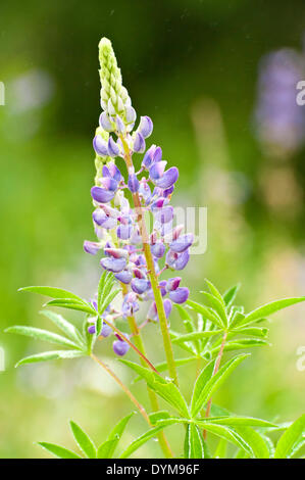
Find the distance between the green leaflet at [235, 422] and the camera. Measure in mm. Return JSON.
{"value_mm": 609}
